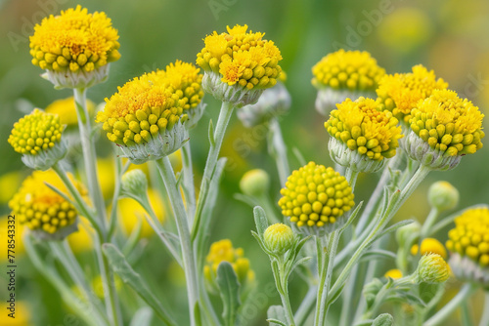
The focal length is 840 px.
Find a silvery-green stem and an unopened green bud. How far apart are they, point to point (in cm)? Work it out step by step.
Silvery-green stem: at (89, 156), depth: about 17.5 cm
Unopened green bud: at (432, 269), depth: about 15.7 cm
Gap in the image plane: about 7.1 cm
Depth gap = 17.5 - 15.7 = 1.8 cm
Distance = sqrt(gap in the image plane^2 + depth gap^2) = sqrt(7.1^2 + 1.8^2) = 7.3 cm
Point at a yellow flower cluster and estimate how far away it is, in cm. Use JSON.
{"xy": [141, 110], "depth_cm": 14.8}
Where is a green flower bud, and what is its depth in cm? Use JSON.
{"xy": [279, 238], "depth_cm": 14.7}
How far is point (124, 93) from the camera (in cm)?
15.3
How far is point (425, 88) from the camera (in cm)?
16.7
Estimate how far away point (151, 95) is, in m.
0.150
